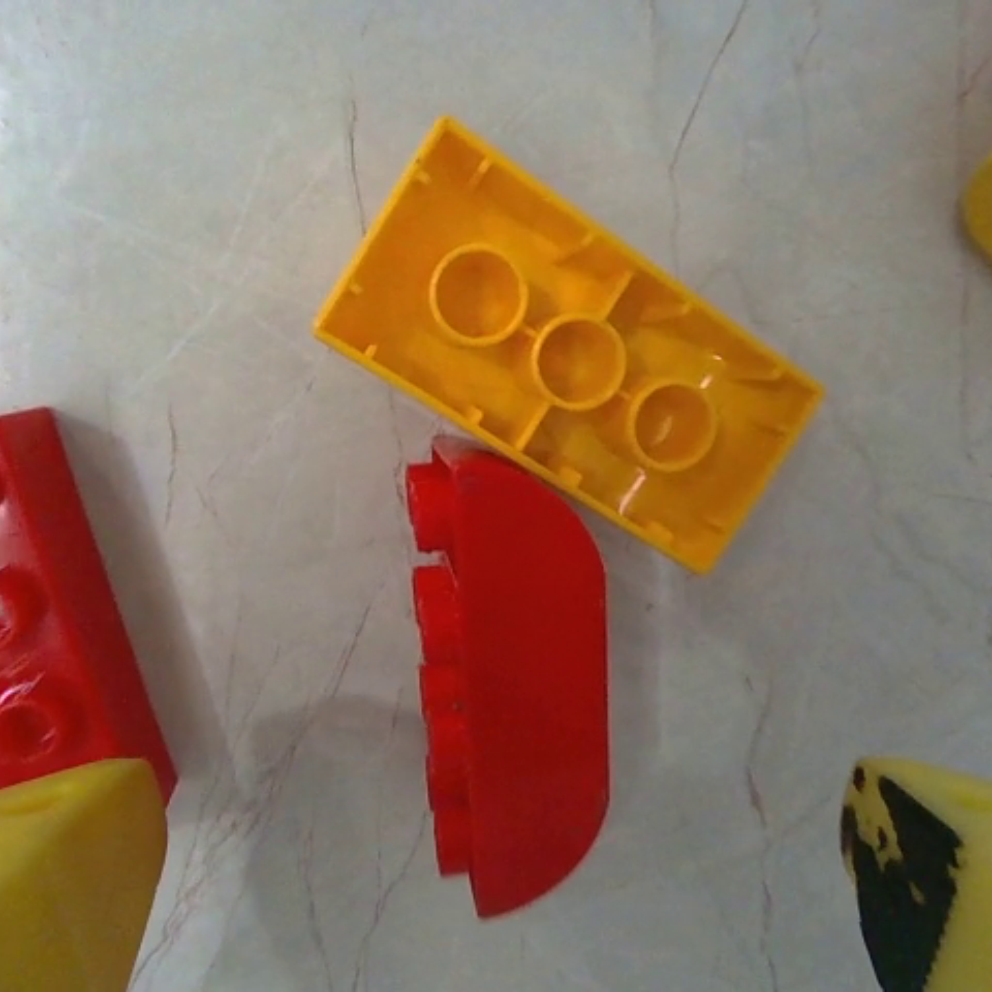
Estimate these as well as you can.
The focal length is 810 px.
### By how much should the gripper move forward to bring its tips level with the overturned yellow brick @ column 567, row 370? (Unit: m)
0.041 metres.

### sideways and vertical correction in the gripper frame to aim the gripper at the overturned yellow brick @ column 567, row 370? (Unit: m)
0.009 metres to the right and 0.039 metres up.

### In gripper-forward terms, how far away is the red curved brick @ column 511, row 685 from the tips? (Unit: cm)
1.7 centimetres.

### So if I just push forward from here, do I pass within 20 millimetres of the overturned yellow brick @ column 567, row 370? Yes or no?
No.

